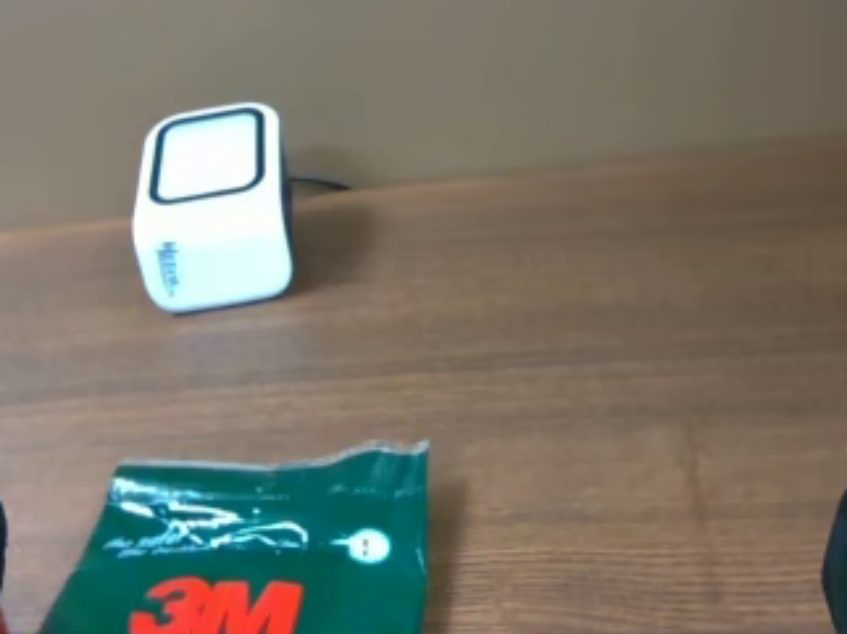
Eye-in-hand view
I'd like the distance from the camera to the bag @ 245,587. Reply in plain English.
The range from the camera to the bag @ 245,587 is 302 millimeters.
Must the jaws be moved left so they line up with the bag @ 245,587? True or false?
True
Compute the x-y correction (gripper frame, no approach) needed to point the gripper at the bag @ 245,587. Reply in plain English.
To center the bag @ 245,587 on the tool axis, the gripper moves 61 millimeters left and 175 millimeters down.
